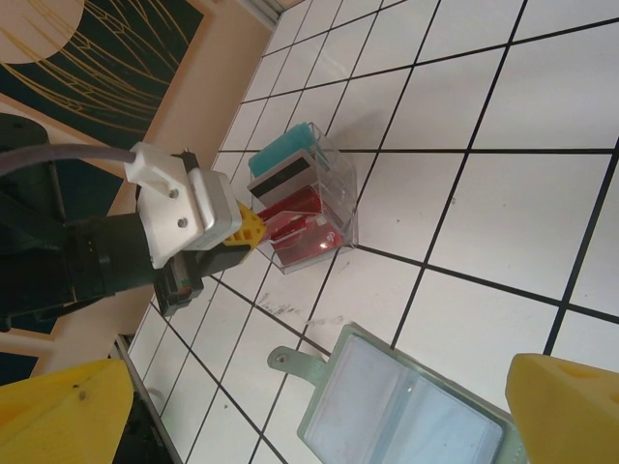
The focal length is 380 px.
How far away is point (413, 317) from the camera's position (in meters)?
0.289

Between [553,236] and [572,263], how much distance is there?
0.82 inches

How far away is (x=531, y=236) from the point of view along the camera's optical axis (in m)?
0.248

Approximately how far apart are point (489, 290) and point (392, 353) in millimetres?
86

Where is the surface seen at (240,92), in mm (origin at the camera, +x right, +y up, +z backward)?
(-135, 283, -749)

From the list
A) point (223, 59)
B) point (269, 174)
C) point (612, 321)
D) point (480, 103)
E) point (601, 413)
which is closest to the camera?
point (601, 413)

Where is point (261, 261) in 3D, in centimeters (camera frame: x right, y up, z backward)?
(-5.8, -3.1, -46.8)

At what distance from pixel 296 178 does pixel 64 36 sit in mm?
518

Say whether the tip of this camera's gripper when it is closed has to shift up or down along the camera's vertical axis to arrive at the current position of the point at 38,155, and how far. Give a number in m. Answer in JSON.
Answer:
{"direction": "up", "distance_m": 0.075}

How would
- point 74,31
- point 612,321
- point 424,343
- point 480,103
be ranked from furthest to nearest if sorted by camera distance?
point 74,31, point 480,103, point 424,343, point 612,321

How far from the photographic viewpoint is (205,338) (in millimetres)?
498

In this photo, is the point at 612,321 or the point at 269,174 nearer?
the point at 612,321

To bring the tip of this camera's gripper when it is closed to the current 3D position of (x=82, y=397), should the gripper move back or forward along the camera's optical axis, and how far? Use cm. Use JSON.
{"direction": "back", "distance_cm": 1.8}

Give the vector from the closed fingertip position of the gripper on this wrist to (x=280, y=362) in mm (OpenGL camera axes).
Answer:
(-26, -74, -231)

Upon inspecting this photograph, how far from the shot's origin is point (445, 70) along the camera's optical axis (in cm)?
35.9

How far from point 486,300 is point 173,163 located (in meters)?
0.219

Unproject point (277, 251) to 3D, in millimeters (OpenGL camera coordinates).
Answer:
(-34, -16, -402)

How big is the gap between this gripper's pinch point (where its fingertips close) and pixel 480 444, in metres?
0.184

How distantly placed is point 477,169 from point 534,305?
114 millimetres

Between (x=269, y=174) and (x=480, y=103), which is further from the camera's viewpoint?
(x=269, y=174)

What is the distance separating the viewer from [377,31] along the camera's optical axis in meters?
0.467

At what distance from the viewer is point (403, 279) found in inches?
12.13

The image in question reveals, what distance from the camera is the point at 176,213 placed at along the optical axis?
233mm

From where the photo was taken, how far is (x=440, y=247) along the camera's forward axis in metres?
0.294

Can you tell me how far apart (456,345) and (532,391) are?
0.617ft

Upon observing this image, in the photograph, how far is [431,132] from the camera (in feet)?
1.123

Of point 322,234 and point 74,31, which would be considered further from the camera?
point 74,31
